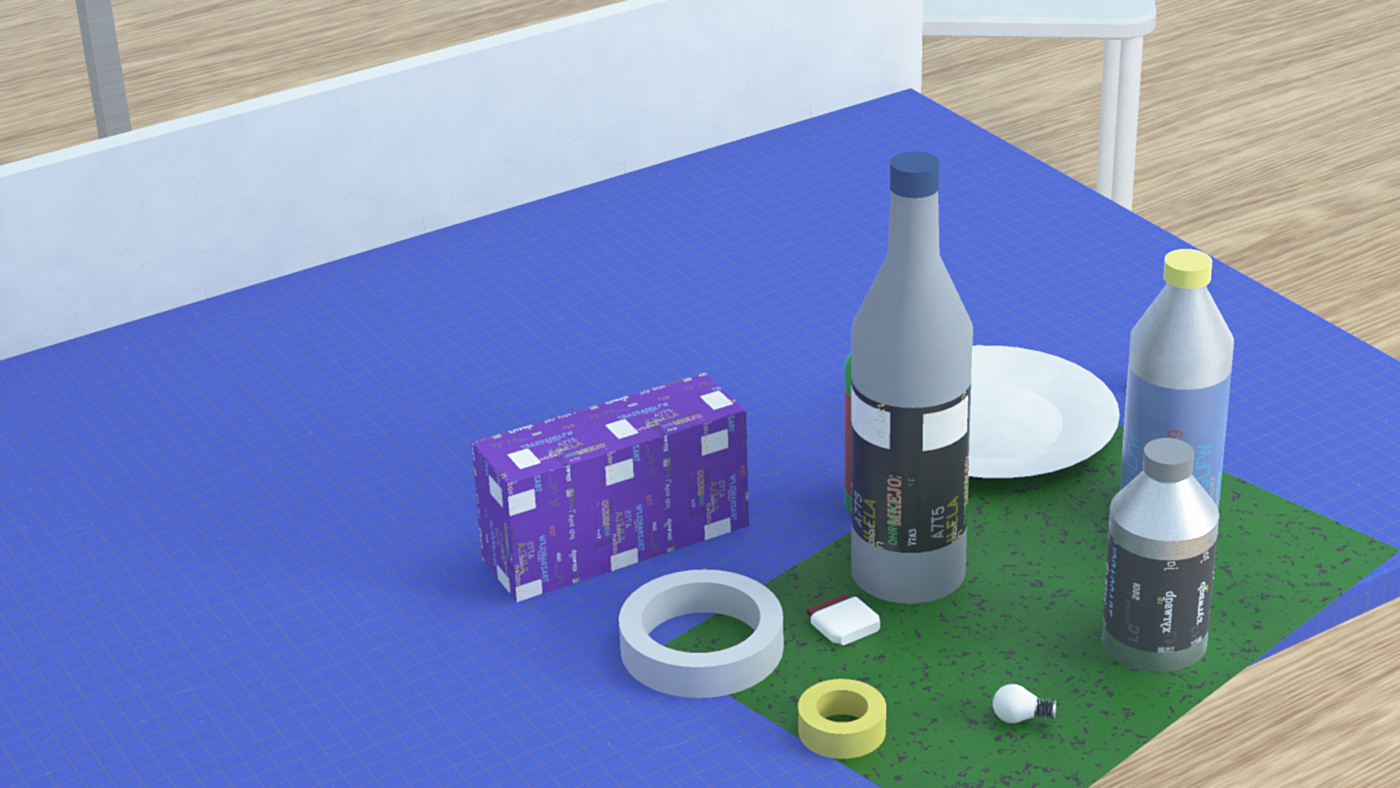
(1) Guess how far the bottle at x=911, y=406 is from the lens. [centimeters] Roughly is fine. Don't use digits.
Solution: One hundred fifty-four centimetres.
(2) Determine the distance from the plug at x=844, y=619 to the bottle at x=911, y=406. [centimeters] Roughly is fine. Don't use digits.
Solution: Fifteen centimetres.
(3) So how far away from us is the plug at x=844, y=619 in this picture? [centimeters] Roughly is fine. Don't use digits.
Solution: One hundred fifty-nine centimetres.
